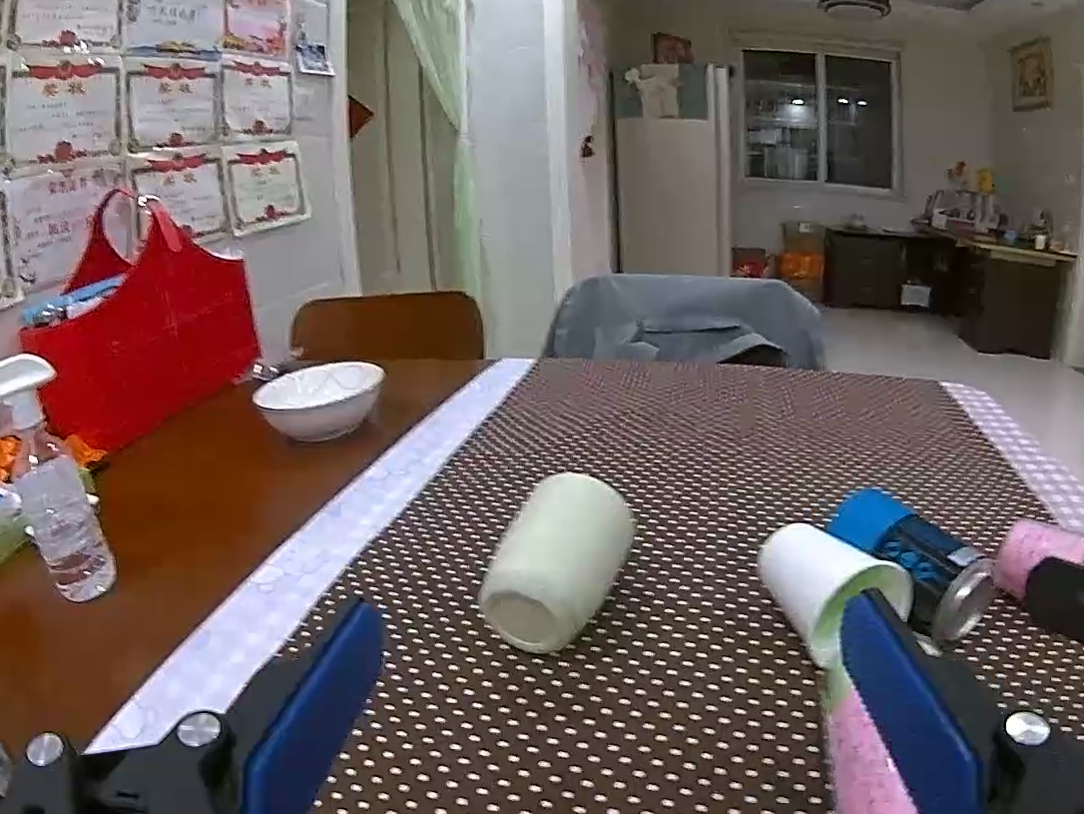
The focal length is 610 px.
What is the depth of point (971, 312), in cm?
358.5
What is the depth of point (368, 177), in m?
2.191
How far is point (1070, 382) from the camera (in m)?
2.984
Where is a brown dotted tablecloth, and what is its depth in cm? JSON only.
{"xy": [655, 762], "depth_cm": 28.1}
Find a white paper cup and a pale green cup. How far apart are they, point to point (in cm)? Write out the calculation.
White paper cup: pixel (825, 573), depth ≈ 34.1 cm
Pale green cup: pixel (559, 559), depth ≈ 34.7 cm
Gap across the image ≈ 15.7 cm
Depth gap = 34.7 - 34.1 = 0.6 cm
Straight-line distance = √(gap across the image² + depth gap²) = √(15.7² + 0.6²) = 15.7 cm
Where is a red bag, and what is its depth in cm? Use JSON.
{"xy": [151, 333], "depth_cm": 67.7}
